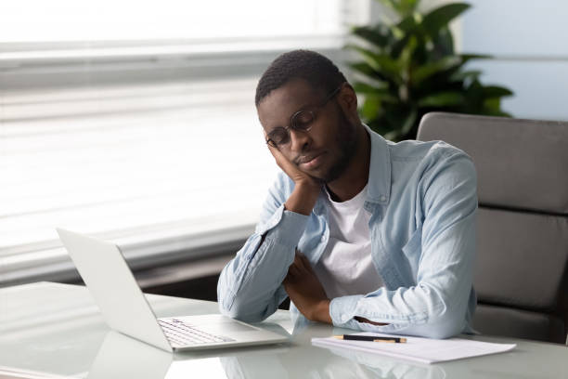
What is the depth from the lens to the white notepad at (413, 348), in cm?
305.7
